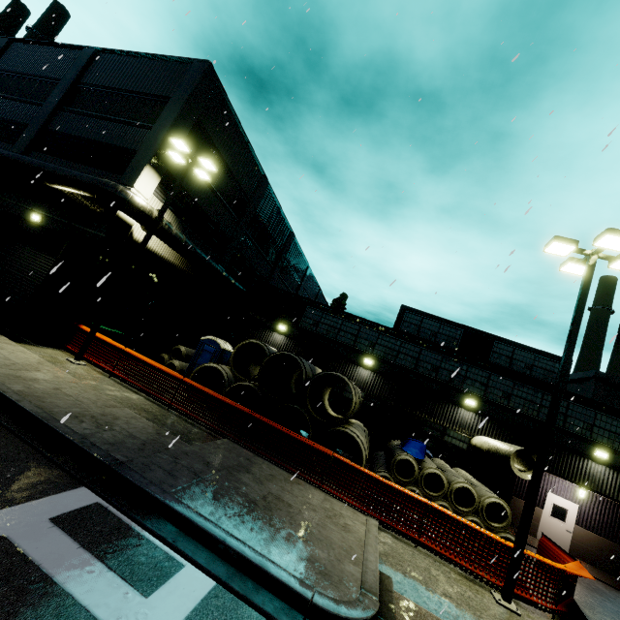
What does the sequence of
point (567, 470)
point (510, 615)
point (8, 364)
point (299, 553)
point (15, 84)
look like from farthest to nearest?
point (15, 84) > point (567, 470) > point (8, 364) > point (510, 615) > point (299, 553)

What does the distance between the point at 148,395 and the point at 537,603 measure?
13.1m

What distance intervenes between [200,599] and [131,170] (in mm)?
15796

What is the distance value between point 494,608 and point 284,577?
5.86m

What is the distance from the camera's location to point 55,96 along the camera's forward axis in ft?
55.8

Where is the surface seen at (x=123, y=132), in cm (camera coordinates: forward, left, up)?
(1533, 922, 879)

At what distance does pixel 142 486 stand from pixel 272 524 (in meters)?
2.64

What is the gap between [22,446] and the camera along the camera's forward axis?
578 cm

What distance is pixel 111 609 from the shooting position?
353 cm

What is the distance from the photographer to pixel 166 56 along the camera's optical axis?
52.5 ft

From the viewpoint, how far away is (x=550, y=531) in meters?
16.5

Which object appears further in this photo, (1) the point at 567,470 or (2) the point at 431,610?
(1) the point at 567,470

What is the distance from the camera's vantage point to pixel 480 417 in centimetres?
1695

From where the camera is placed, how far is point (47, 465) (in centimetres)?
554

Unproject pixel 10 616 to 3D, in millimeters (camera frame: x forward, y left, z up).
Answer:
(3047, 2947, -3014)

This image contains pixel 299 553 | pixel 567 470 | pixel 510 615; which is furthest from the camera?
pixel 567 470

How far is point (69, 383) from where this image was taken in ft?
30.3

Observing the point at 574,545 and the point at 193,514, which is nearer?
the point at 193,514

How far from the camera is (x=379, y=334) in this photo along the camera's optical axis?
19484 mm

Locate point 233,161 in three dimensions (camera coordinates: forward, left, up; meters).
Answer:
(19.50, 4.78, 9.35)

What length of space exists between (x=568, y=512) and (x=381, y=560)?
1628cm

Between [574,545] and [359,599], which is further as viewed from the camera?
[574,545]

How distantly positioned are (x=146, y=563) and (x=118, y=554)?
0.40 meters
